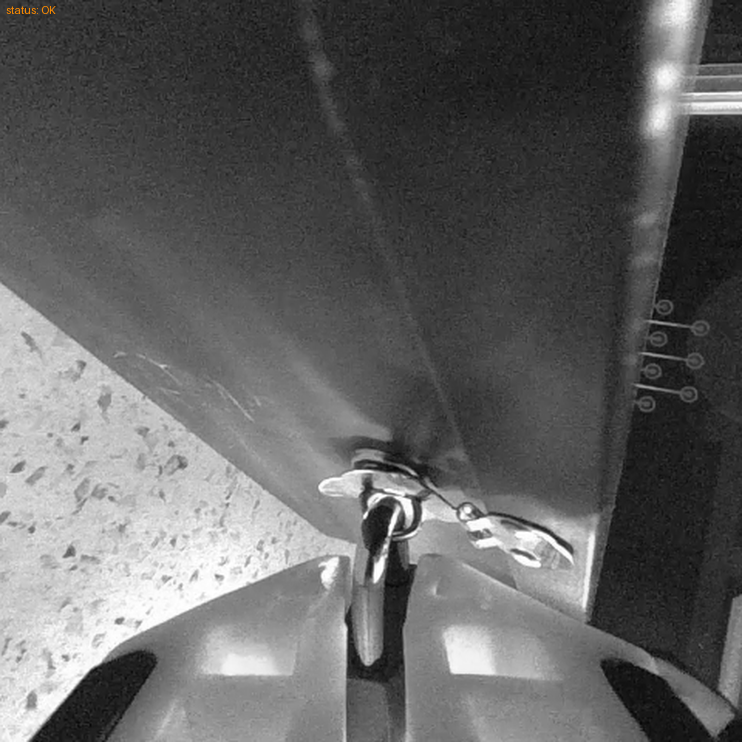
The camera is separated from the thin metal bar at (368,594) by 8.6 cm.
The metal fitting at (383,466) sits 1.9 cm from the gripper's fingertips.
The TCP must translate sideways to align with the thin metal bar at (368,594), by 0.1 cm to the left.
